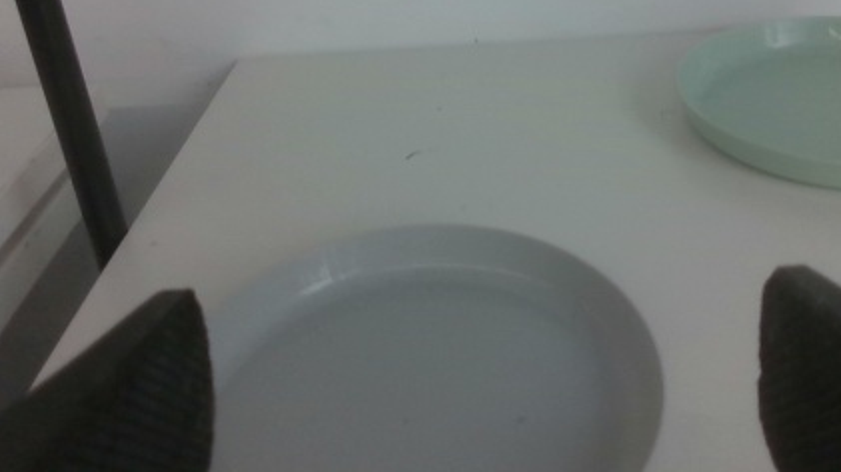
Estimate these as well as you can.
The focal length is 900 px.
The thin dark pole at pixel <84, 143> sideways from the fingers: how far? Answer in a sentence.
With respect to the gripper tips, the lateral displacement of the thin dark pole at pixel <84, 143> is 20.0 centimetres left.
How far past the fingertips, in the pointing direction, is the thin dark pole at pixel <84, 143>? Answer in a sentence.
Counting only the direction the gripper points, the thin dark pole at pixel <84, 143> is ahead of the jaw tips by 33.5 centimetres.
